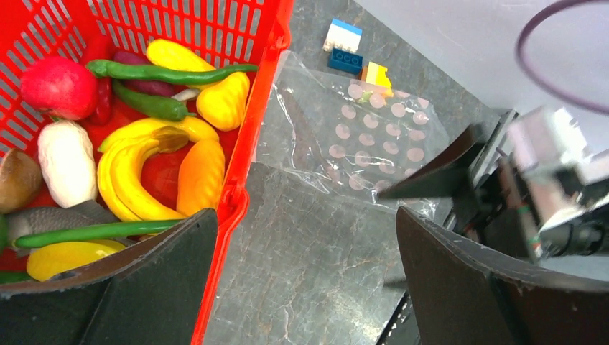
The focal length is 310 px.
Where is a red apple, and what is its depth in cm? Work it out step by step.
Position in the image: (57, 86)
Endpoints: (51, 114), (69, 59)
Size in pixels = √((69 - 51)² + (114 - 59)²) = 58 px
Real size ≈ 7.0 cm
Distance from the camera = focal length × real size / size in pixels = 310 × 7.0 / 58 = 37.4 cm
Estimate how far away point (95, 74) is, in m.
0.412
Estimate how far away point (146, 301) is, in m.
0.084
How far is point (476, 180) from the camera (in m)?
0.266
